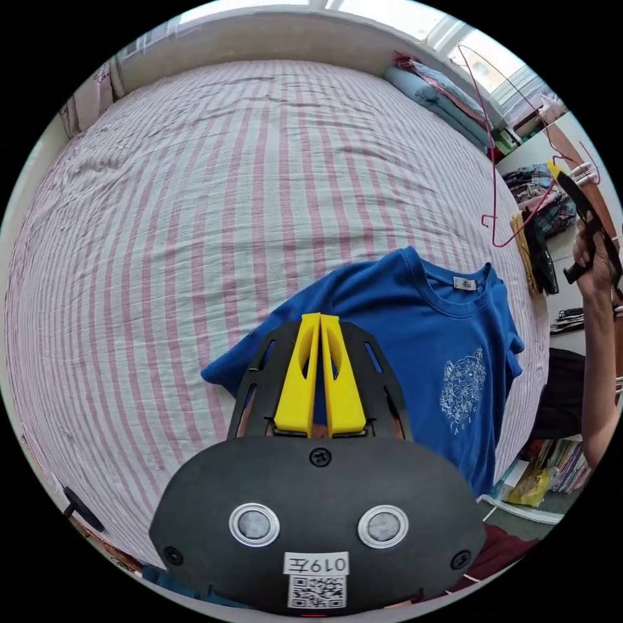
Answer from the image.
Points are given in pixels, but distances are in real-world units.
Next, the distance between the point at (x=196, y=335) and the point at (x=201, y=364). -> Best guess: 4.1 cm.
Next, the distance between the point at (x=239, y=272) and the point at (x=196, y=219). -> Best guess: 12.1 cm.
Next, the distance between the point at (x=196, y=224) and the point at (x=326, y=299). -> Best guess: 23.4 cm.
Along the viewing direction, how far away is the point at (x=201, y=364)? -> Looks like 21.9 cm.
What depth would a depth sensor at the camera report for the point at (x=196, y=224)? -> The camera is 22.7 cm from the point at (x=196, y=224).
